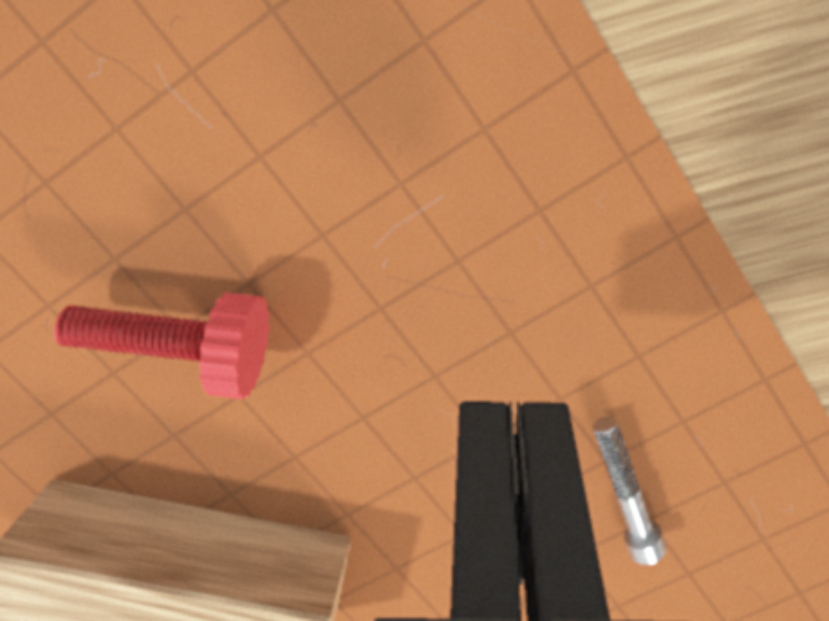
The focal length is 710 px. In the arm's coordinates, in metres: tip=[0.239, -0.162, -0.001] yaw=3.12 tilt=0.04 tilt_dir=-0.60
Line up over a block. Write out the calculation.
Block: at (167, 589)
Going straight down, the gripper lands at: (509, 335)
Offset right in the picture ≈ -0.099 m
Offset up in the picture ≈ -0.070 m
Picture right, in the arm's axes = (cos(yaw), sin(yaw)) = (cos(3.12), sin(3.12)) = (-1.000, 0.022)
Picture up, in the arm's axes = (-sin(yaw), cos(yaw)) = (-0.022, -1.000)
Move = offset right × picture right + offset up × picture up = -0.099 × (-1.000, 0.022) + (-0.070) × (-0.022, -1.000) = (0.101, 0.068) m
Goal = tip + move = (0.239, -0.162) + (0.101, 0.068) = (0.340, -0.094) m
Distance to move = √(0.101² + 0.068²) = 0.122 m
Lined up before moving (within 0.02 m)? 0.122 ≥ 0.02, so no
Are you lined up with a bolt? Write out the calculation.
Bolt: at (629, 493)
Going straight down, the gripper lands at: (509, 335)
Offset right in the picture ≈ 0.039 m
Offset up in the picture ≈ -0.049 m
Picture right, in the arm's axes = (cos(yaw), sin(yaw)) = (cos(3.12), sin(3.12)) = (-1.000, 0.022)
Picture up, in the arm's axes = (-sin(yaw), cos(yaw)) = (-0.022, -1.000)
Move = offset right × picture right + offset up × picture up = 0.039 × (-1.000, 0.022) + (-0.049) × (-0.022, -1.000) = (-0.038, 0.050) m
Goal = tip + move = (0.239, -0.162) + (-0.038, 0.050) = (0.201, -0.112) m
Distance to move = √((-0.038)² + 0.050²) = 0.063 m
Lined up (within 0.02 m)? 0.063 ≥ 0.02, so no
